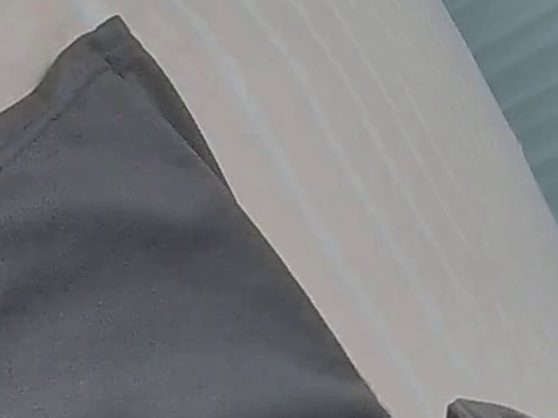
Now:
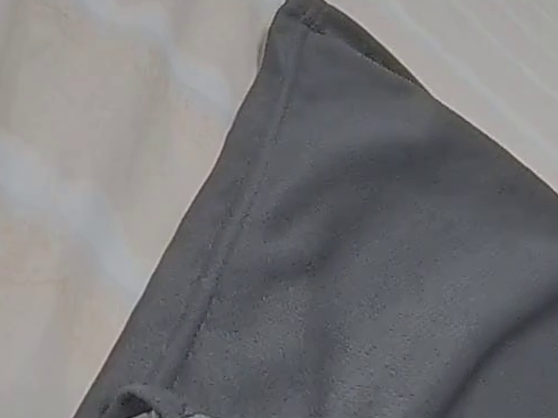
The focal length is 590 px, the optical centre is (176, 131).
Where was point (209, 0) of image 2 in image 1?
[18, 0]
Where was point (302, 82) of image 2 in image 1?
[69, 119]
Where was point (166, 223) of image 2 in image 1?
out of view
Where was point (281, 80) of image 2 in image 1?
[45, 109]
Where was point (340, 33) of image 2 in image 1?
[143, 82]
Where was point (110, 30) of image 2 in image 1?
out of view
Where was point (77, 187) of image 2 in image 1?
out of view
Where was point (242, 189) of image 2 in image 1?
out of view
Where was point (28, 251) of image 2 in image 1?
out of view
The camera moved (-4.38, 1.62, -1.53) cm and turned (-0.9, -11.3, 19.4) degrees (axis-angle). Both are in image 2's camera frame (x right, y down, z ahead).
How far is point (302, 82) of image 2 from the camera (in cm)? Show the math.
In image 1: (69, 119)
Lens distortion: small
Corrected for the turn = (69, 119) rotated by (0.9, 11.3, -19.4) degrees = (185, 126)
Disparity in x = 185 - 302 = -117 px
Pixels from centre = 185 - 176 = 9 px
Depth = (focal length * move right - pixels from centre * move ahead) / disparity = (590 * (-4.38) - 9 * (-1.53)) / (-117) = (-2584.2 - (-13.77)) / (-117) = -2570.43 / (-117) = 22.0 cm
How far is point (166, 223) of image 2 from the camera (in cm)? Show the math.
In image 1: out of view, so can't triangulate
Depth ≈ 16.1 cm
